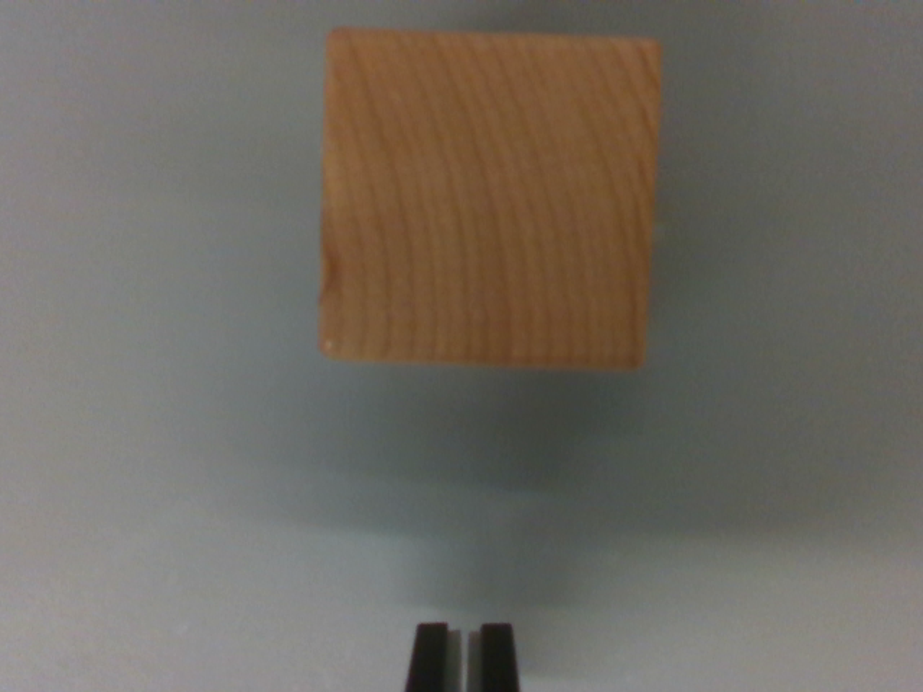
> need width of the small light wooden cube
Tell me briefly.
Something like 4.3 cm.
